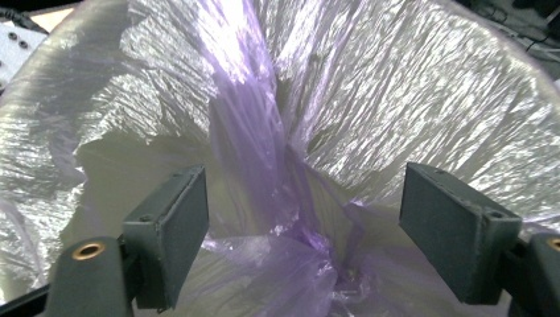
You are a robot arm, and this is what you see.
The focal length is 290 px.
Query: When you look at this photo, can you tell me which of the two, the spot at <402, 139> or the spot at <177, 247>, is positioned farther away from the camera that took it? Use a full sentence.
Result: Of the two, the spot at <402, 139> and the spot at <177, 247>, the farther is the spot at <402, 139>.
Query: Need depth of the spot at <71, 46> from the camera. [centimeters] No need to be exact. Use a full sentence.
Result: The range from the camera to the spot at <71, 46> is 11 cm.
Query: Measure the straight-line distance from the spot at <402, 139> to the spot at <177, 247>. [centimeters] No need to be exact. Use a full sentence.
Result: The Euclidean distance from the spot at <402, 139> to the spot at <177, 247> measures 11 cm.
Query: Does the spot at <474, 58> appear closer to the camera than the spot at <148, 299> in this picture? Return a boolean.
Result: False
